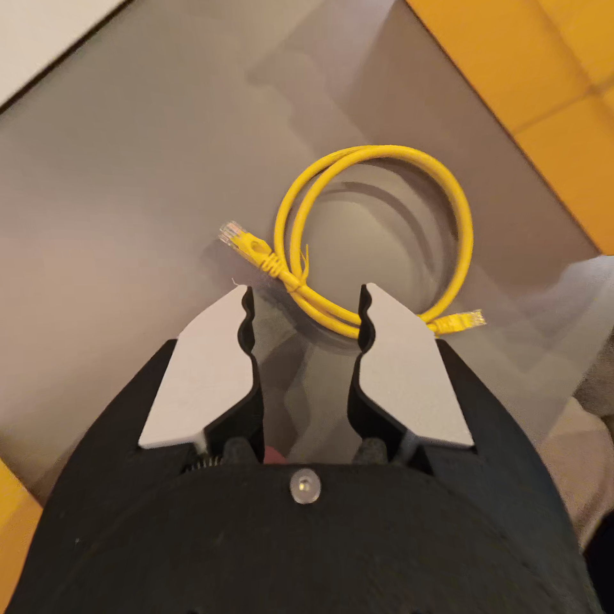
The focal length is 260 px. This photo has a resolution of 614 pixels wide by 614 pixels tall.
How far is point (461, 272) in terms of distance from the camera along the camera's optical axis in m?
0.18

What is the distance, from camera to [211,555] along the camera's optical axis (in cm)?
4.1

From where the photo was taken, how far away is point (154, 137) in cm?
14.6

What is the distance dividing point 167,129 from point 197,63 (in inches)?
1.74

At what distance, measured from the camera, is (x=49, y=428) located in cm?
13.5

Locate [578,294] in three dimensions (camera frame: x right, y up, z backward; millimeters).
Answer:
(230, 11, -218)

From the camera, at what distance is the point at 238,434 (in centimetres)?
7.1

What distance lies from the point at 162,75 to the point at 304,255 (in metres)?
0.13

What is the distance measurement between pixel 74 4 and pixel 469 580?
262mm

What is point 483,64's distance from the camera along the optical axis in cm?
17.6

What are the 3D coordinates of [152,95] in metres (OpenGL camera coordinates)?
(-0.087, 0.119, -0.145)

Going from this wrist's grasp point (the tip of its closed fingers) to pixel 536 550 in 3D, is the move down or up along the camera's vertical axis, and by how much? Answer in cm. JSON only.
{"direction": "down", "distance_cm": 5.2}

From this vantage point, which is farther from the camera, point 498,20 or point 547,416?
point 547,416

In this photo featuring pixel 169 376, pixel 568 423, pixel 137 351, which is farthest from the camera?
pixel 568 423

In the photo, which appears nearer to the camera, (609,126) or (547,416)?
(609,126)

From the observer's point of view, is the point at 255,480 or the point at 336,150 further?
the point at 336,150

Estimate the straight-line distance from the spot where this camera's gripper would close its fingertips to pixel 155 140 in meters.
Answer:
0.12

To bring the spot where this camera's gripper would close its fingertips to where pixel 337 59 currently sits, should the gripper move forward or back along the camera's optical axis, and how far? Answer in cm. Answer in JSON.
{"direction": "forward", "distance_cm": 2.7}

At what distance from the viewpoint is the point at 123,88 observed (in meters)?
0.14

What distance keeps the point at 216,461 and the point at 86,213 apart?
14.9 centimetres

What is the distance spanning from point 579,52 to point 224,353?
243 mm

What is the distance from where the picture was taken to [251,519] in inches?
1.76

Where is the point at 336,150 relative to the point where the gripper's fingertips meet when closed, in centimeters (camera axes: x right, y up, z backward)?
(1.9, 9.3, -2.7)

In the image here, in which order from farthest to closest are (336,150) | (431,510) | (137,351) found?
(336,150) > (137,351) > (431,510)

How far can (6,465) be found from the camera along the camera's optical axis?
0.422ft

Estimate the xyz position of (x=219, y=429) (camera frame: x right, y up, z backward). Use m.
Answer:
(-0.022, -0.031, -0.064)

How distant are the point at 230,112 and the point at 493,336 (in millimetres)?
240
